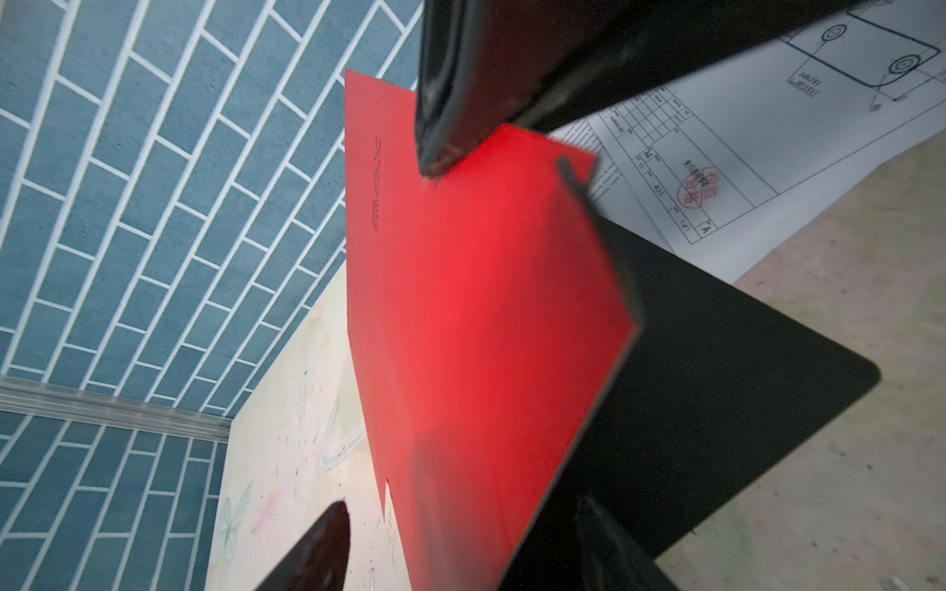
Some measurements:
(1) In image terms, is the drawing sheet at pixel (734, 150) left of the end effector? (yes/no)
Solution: no
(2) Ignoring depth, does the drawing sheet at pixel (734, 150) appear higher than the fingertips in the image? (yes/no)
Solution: yes
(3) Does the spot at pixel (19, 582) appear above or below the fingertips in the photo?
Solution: below
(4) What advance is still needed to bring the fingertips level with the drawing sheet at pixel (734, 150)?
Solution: 13.4 cm
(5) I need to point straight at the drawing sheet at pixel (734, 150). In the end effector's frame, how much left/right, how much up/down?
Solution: 15.0 cm right; 8.5 cm up
